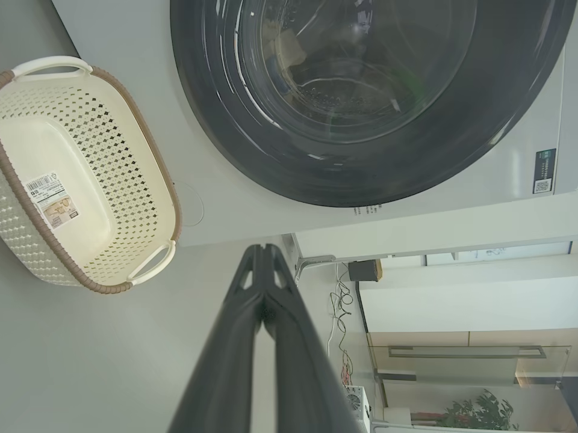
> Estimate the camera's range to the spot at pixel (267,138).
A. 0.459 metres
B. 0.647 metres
A.
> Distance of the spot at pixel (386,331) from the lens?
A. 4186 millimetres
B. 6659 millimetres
A.
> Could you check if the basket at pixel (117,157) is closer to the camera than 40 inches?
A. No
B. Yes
B.
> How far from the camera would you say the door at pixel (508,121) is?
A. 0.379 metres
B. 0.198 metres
A.
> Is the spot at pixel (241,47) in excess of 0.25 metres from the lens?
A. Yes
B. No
A.
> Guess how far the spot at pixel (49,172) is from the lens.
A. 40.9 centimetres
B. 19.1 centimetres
A.
